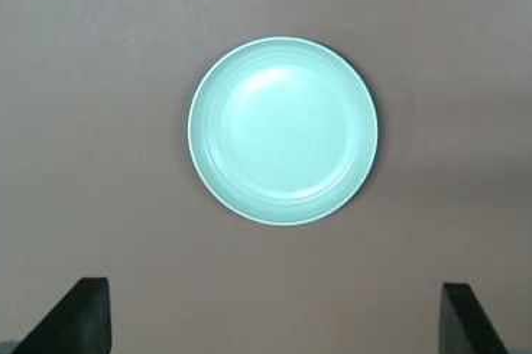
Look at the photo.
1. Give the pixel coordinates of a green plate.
(284, 129)
